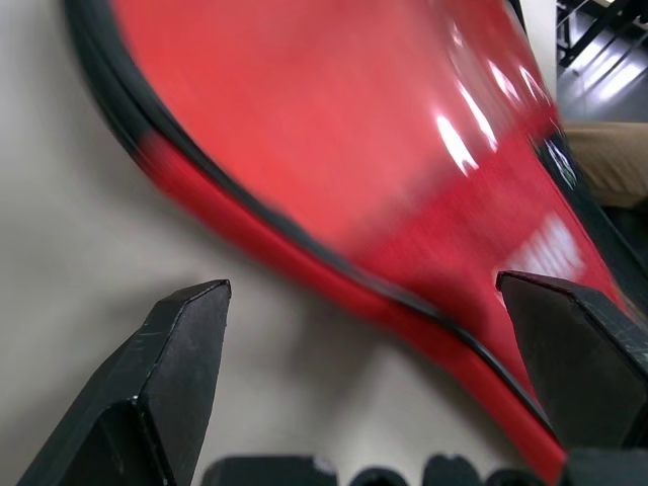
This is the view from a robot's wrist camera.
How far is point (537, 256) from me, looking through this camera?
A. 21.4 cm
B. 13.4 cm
B. 13.4 cm
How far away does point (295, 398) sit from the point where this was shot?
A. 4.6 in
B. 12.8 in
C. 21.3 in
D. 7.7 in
A. 4.6 in
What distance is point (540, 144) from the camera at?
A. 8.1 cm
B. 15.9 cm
B. 15.9 cm
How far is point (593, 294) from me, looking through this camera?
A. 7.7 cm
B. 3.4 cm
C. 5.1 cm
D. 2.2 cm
A. 7.7 cm
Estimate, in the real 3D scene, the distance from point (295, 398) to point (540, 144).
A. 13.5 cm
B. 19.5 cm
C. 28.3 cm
A. 13.5 cm
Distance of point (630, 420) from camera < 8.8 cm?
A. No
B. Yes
B. Yes
